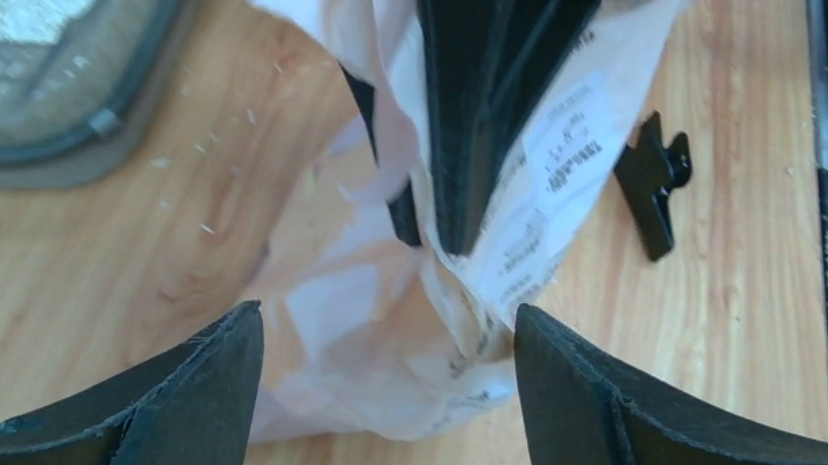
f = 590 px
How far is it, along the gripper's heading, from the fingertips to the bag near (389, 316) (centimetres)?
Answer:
Approx. 1.8 cm.
